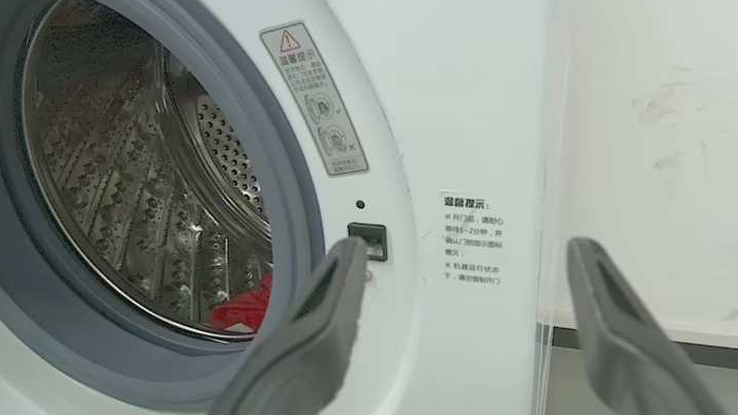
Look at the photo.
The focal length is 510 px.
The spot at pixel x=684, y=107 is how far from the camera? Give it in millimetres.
711 millimetres
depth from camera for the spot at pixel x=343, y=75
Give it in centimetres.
26.6 centimetres
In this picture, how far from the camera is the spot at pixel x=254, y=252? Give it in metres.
0.742 metres
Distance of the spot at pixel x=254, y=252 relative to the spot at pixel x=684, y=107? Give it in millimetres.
673 millimetres
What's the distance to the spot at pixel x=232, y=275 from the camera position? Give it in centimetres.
72.5 centimetres
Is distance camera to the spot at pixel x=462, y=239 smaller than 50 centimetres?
Yes
